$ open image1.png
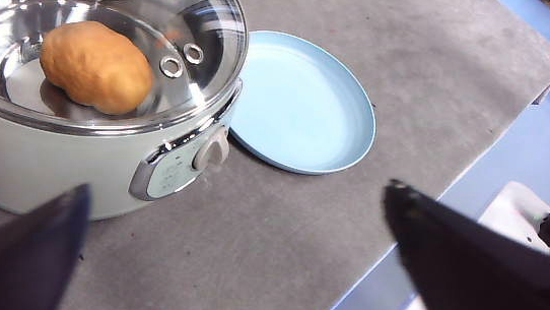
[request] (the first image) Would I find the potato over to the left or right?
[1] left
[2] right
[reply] 1
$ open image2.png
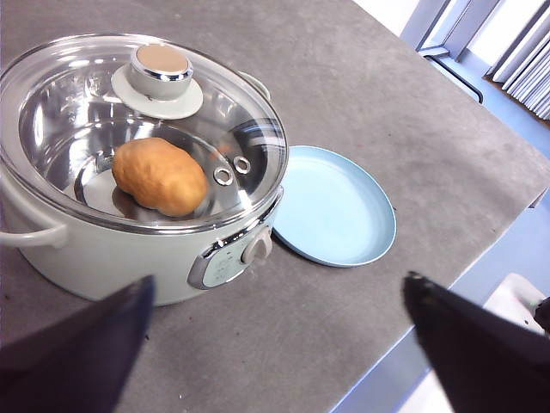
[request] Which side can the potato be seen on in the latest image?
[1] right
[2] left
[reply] 2
